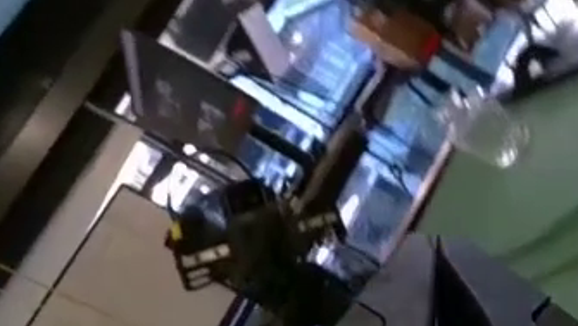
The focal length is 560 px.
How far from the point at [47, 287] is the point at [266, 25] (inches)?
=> Just about 80.2 in.
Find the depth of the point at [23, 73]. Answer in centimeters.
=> Approximately 378.8 cm.
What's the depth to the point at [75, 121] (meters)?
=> That's 3.808 m.
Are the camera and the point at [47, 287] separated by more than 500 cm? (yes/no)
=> No.
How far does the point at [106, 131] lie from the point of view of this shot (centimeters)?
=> The camera is 381.2 cm from the point at [106, 131].
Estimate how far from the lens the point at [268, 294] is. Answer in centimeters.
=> It's roughly 70.3 cm from the lens.
